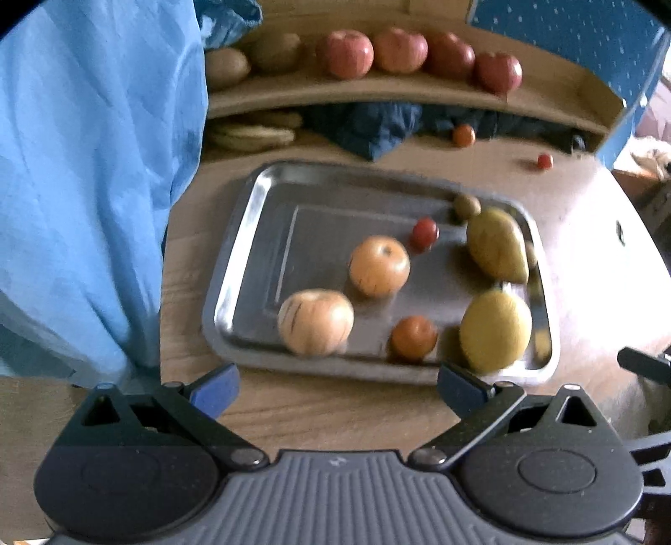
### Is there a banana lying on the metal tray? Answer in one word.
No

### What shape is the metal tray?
Rectangular with rounded corners

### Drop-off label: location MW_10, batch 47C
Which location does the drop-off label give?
The drop-off label gives location MW_10.

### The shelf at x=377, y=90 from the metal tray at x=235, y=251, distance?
It comes to 0.230 m.

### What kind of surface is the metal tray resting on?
A light wooden tabletop

